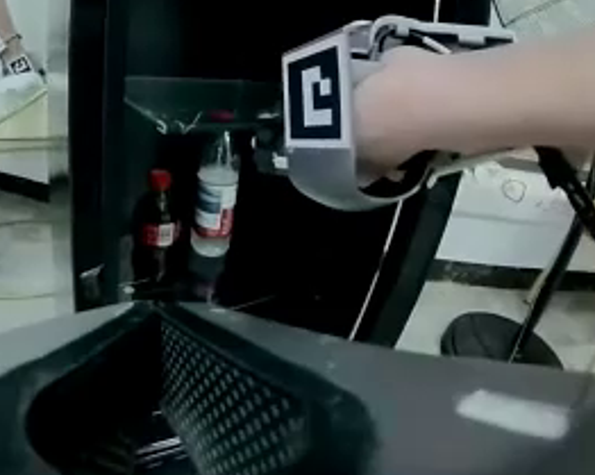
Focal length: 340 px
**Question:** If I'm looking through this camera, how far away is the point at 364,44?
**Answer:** Roughly 6.9 inches.

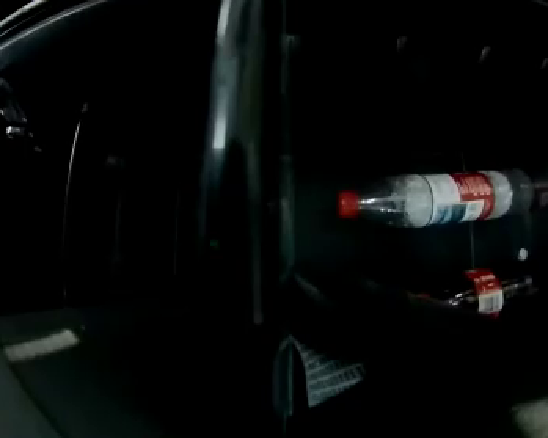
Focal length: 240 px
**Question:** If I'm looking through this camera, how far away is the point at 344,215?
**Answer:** Roughly 10.4 inches.

